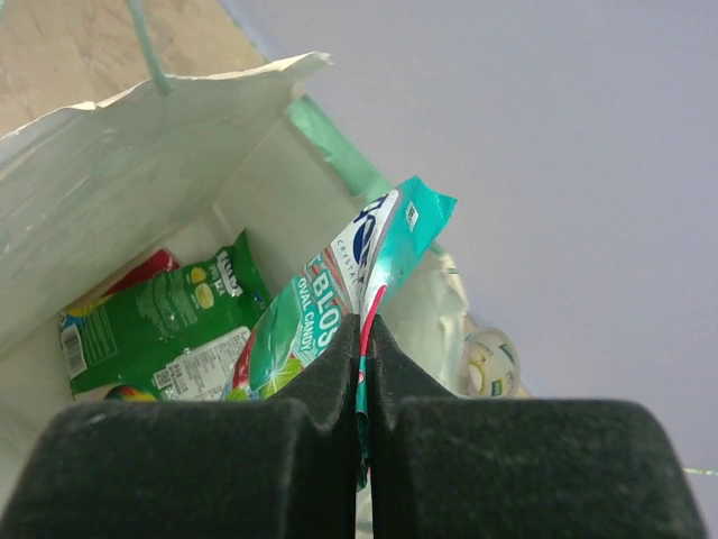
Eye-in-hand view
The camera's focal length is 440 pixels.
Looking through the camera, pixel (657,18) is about twelve inches away.
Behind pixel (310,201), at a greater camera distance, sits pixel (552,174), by five inches.
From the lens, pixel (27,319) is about ten inches away.
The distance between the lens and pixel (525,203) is eighteen inches.
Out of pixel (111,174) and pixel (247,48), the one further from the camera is pixel (247,48).
